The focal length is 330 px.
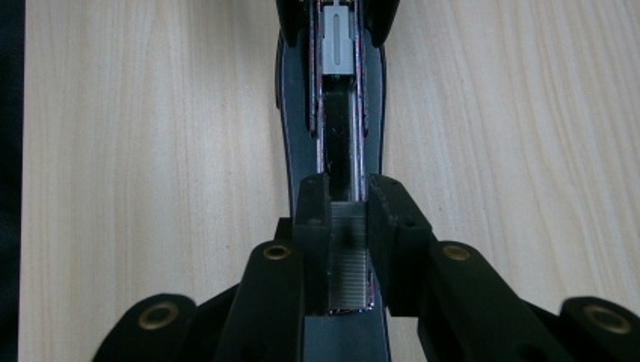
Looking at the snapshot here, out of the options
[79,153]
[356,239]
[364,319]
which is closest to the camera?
[356,239]

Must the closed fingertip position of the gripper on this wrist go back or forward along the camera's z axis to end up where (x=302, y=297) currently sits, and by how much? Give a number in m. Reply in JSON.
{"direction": "back", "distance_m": 0.052}

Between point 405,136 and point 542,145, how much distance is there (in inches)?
2.79

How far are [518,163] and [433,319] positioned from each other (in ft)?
0.422

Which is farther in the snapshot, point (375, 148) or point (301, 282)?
point (375, 148)

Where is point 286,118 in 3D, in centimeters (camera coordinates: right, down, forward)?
(-1.5, -2.8, 15.0)

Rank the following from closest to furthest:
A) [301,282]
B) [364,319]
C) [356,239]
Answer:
[301,282] < [356,239] < [364,319]

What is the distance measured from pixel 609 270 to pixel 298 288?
176mm

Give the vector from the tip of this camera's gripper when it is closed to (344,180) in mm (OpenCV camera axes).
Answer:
(0, -7, 2)

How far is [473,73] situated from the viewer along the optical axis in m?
0.171

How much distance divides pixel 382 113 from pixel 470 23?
78 millimetres

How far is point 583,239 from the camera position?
0.160 metres

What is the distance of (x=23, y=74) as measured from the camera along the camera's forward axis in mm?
172

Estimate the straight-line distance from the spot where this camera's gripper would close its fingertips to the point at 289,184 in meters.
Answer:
0.044

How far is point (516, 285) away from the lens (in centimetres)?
15.6

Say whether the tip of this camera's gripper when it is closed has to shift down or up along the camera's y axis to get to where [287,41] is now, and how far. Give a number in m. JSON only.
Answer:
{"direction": "up", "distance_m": 0.064}

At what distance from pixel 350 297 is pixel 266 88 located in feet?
0.365

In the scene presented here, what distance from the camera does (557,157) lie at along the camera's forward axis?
0.166 metres

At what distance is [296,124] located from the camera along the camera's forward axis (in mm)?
148

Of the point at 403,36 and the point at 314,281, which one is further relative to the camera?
the point at 403,36

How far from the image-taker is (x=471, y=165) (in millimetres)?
164

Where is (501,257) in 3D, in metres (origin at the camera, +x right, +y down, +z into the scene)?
(0.088, 0.037, 0.158)

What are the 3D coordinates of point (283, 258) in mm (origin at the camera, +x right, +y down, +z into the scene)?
(-8, 17, 70)

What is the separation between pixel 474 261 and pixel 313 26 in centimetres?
10.4

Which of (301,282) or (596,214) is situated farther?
(596,214)

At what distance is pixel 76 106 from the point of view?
6.42 inches

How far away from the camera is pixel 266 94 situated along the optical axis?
16.6 cm
